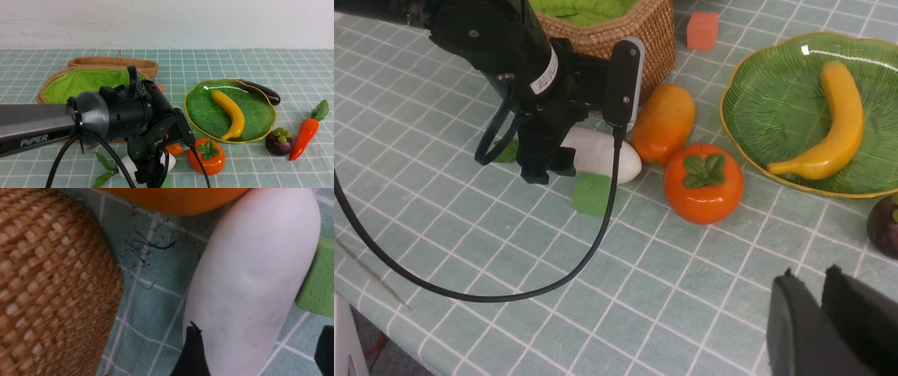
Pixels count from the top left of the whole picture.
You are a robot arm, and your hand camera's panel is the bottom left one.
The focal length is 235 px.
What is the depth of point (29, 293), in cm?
11.6
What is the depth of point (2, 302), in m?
0.11
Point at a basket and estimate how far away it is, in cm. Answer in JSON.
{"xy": [52, 279], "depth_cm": 12.7}
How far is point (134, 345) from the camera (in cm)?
21.4
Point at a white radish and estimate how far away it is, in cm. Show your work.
Pixel: (250, 279)
Endpoints: (202, 255), (295, 297)
Size in the image = √((295 - 202)² + (297 - 255)²) = 102 px
Actual size ≈ 5.2 cm
Distance = focal length · actual size / size in the image = 235 · 5.2 / 102 = 12.0 cm
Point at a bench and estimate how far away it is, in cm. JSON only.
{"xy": [156, 303], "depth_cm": 19.3}
